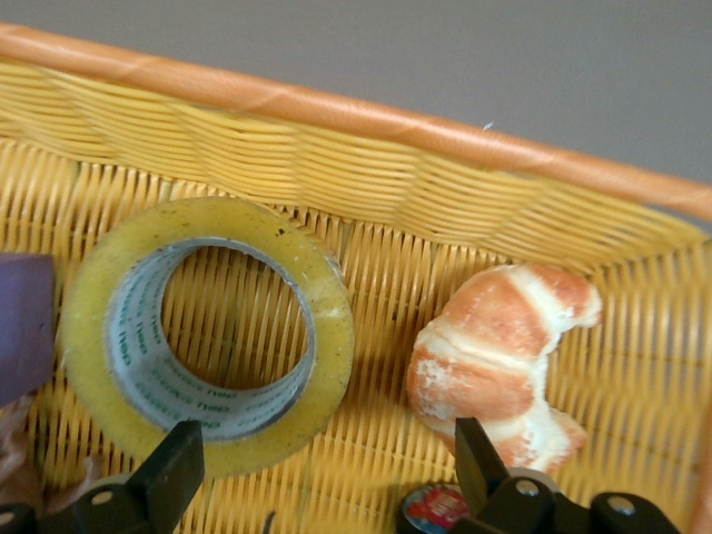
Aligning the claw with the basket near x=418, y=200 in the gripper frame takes 3.6 cm to the right and 8.6 cm up.
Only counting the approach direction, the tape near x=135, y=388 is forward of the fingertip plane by 1.3 cm.
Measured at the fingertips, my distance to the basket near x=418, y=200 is 9.6 cm.
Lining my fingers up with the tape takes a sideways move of 8.1 cm to the left.
